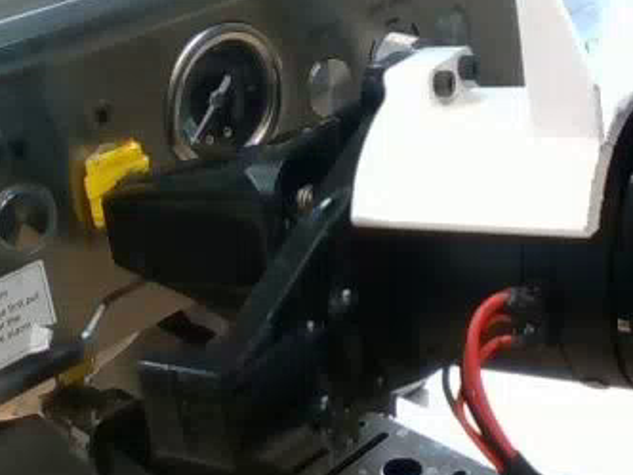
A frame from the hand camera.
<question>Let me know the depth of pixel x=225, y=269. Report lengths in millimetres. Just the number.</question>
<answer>280</answer>
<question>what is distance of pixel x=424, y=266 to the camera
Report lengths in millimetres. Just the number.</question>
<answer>242</answer>
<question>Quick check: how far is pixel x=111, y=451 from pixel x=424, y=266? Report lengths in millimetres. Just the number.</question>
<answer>141</answer>
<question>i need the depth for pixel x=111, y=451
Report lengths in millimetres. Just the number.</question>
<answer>340</answer>
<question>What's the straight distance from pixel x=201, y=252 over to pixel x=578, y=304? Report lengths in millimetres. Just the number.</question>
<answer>99</answer>
